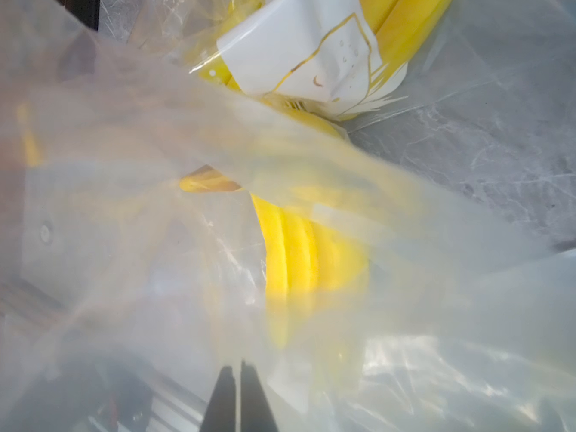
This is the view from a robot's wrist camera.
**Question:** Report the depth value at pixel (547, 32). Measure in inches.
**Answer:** 8.8 in.

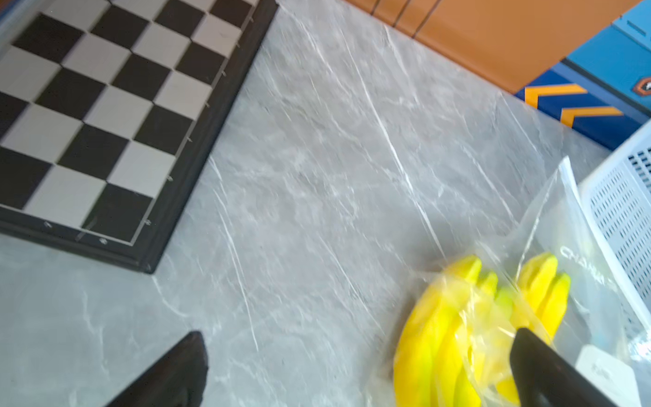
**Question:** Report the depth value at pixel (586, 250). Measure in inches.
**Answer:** 11.9 in.

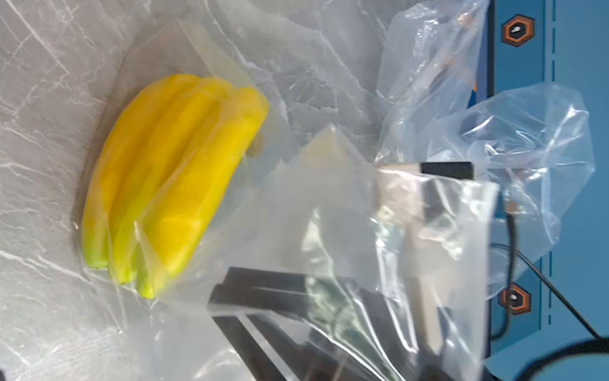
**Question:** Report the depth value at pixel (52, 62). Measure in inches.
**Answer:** 9.5 in.

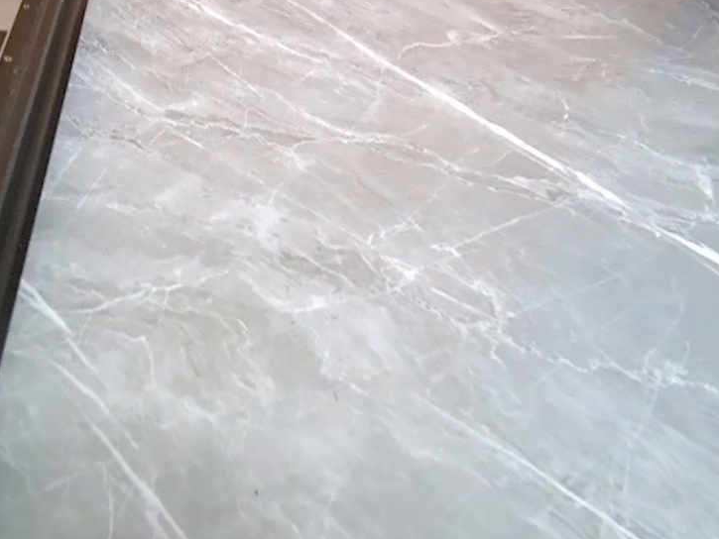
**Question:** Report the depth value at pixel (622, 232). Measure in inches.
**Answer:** 11.0 in.

